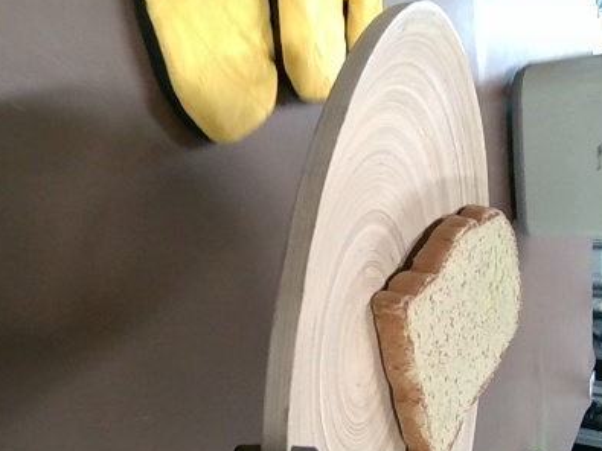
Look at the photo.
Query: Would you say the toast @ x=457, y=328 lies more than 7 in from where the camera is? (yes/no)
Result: Yes
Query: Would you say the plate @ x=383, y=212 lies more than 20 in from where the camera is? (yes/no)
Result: No
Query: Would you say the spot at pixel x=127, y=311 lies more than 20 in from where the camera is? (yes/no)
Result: No
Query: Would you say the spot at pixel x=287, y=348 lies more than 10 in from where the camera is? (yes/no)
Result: No
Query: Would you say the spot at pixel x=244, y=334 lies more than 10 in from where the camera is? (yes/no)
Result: Yes
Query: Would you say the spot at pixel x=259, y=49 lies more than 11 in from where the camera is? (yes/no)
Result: Yes
